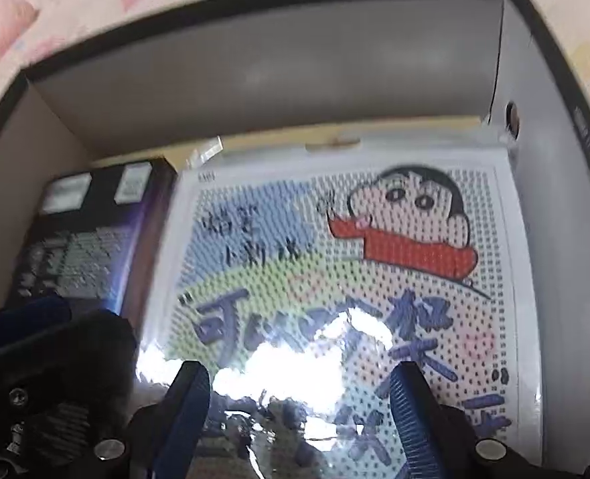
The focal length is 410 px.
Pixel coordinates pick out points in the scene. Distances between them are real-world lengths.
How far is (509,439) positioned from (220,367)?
11.6 cm

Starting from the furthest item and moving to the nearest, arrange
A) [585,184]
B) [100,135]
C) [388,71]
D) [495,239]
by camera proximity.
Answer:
[100,135] → [388,71] → [495,239] → [585,184]

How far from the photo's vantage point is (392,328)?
149mm

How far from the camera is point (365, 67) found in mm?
208

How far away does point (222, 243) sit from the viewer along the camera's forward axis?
0.622 feet

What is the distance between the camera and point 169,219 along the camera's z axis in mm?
206

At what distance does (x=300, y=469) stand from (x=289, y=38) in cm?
20.0

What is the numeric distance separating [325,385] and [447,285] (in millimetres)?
60

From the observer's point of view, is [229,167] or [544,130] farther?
[229,167]

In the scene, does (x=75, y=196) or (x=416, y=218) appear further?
(x=75, y=196)

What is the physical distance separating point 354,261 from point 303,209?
0.04 metres

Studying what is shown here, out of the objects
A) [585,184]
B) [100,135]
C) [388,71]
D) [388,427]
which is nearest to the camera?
[585,184]

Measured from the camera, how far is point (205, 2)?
183 mm

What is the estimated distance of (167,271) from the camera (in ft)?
0.63

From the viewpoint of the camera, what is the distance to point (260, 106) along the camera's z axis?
24.1 centimetres

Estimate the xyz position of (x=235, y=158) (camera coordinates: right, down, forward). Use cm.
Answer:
(-3.2, -4.4, 22.0)

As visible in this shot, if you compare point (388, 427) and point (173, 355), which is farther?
point (173, 355)

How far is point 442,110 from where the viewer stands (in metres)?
0.22

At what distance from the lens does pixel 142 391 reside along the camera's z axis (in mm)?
165

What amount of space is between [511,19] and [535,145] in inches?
2.45

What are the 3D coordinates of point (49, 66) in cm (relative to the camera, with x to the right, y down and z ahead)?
(-15.8, -11.4, 21.6)

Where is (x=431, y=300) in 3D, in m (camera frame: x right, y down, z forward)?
(0.052, 0.023, 0.150)

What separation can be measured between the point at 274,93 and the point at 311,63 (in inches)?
1.21
